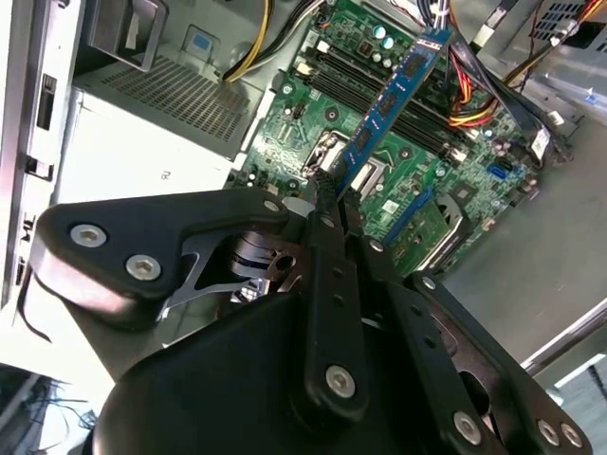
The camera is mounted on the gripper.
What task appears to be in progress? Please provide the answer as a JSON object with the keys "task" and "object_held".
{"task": "installing or removing a memory module in a desktop computer", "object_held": "blue RAM module"}
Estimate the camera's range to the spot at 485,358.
Somewhere near 9.5 centimetres.
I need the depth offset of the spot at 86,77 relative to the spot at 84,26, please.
The spot at 86,77 is 2.7 centimetres farther back.
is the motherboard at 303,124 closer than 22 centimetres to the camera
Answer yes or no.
No
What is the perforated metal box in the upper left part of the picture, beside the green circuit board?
It appears to be the computer's power supply unit.
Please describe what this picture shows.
A black robotic gripper holds a blue memory module above a green motherboard inside an open computer case.
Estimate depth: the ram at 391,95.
15.3 centimetres.
